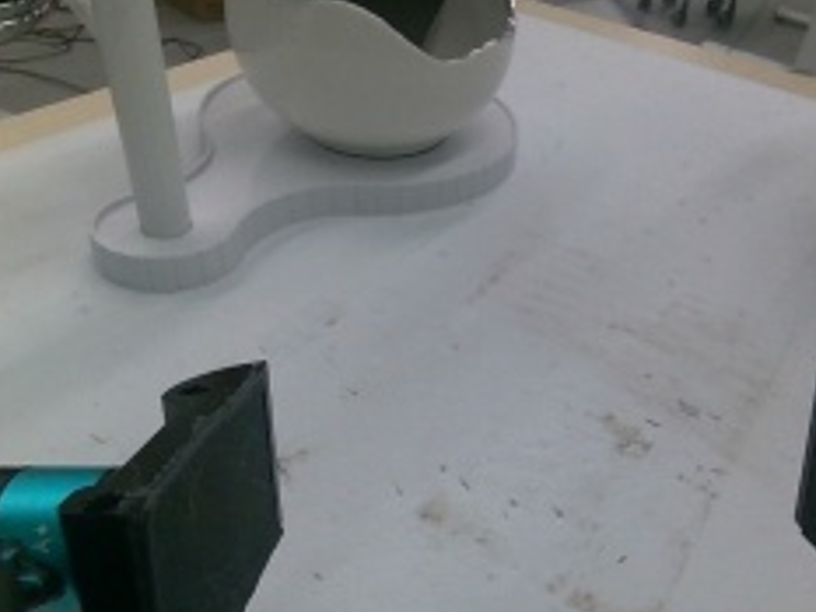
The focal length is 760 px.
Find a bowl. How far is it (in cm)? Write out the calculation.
Pixel: (369, 75)
Edge pixels: (243, 69), (506, 69)
Size in the image = 506 − 243 = 263 px
Real size ≈ 11.9 cm
Depth = focal length × real size / size in the image = 760 × 11.9 / 263 = 34.4 cm
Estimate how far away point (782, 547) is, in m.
0.234
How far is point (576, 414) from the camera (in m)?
0.270
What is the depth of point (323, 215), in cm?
34.9
